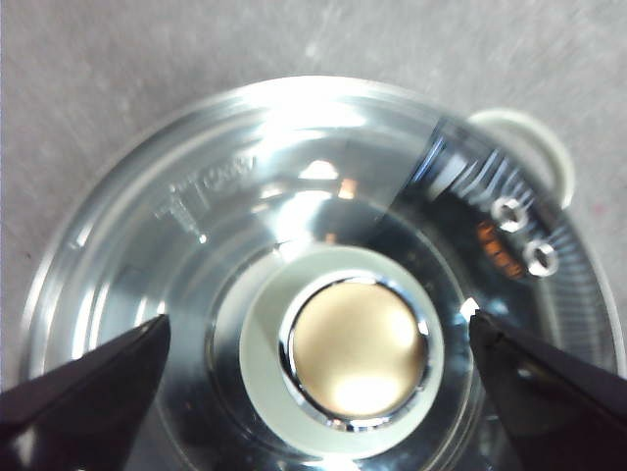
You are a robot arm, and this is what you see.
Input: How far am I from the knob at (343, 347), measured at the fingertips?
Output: About 9 mm from the knob at (343, 347).
